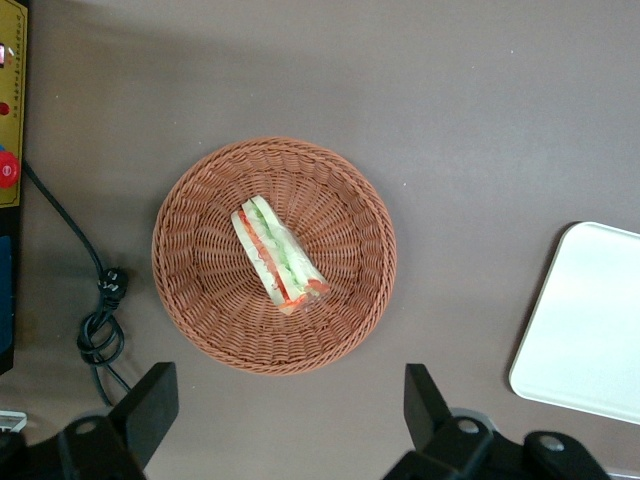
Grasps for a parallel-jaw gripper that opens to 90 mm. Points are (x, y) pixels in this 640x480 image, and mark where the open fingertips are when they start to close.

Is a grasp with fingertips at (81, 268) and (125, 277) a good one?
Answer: No

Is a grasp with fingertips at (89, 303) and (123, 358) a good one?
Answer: Yes

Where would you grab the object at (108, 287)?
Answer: [[80, 310], [124, 316]]

